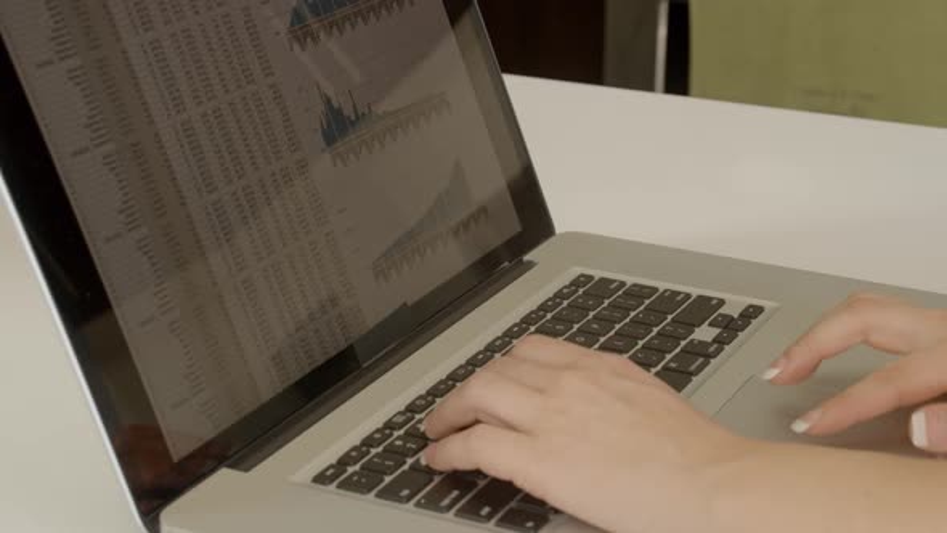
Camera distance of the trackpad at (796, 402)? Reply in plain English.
Relative to the camera, the trackpad at (796, 402) sits at a depth of 928 millimetres.
